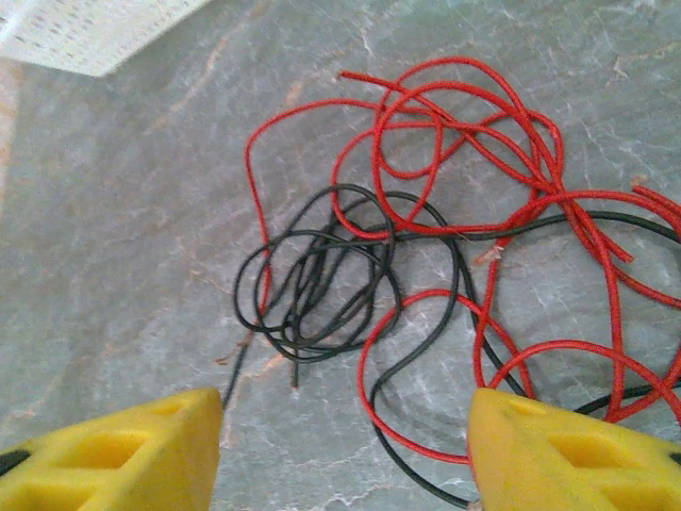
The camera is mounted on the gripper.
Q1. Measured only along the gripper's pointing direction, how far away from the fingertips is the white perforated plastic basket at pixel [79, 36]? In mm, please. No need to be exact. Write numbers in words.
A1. Three hundred fifty millimetres.

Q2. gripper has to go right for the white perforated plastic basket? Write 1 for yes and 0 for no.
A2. 0

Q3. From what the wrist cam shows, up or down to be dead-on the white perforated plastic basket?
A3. Up.

